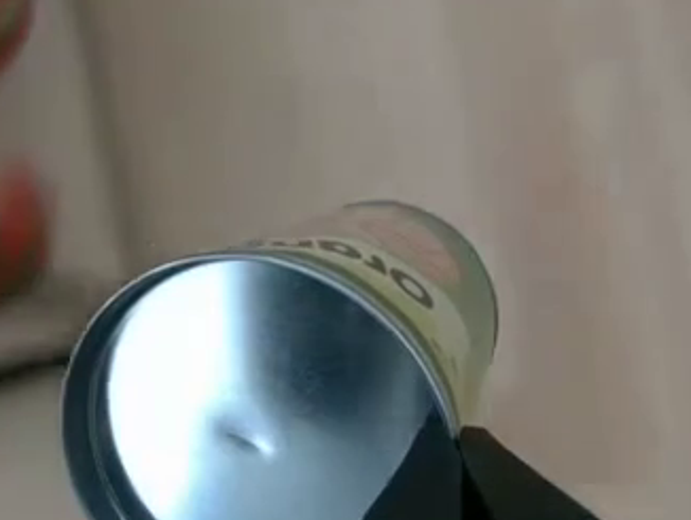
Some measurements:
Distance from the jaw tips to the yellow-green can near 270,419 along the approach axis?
0.4 inches
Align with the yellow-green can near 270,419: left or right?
Left
